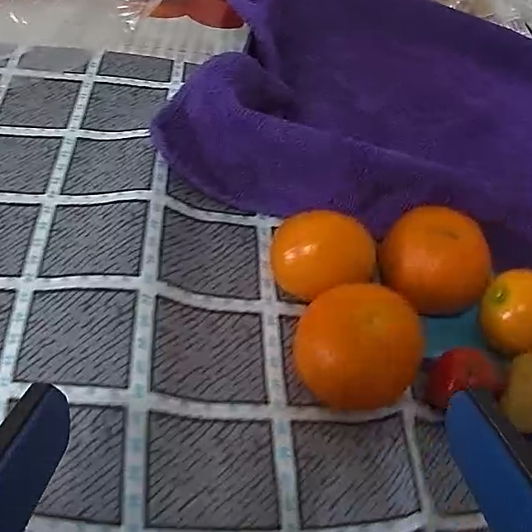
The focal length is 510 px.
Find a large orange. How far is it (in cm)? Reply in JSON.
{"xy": [357, 338], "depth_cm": 13.9}
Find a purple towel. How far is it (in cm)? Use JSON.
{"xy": [375, 102], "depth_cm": 26.0}
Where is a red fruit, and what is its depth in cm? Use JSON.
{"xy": [463, 368], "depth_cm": 14.8}
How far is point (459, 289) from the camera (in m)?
0.166
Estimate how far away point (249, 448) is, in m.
0.136
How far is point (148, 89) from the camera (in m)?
0.229
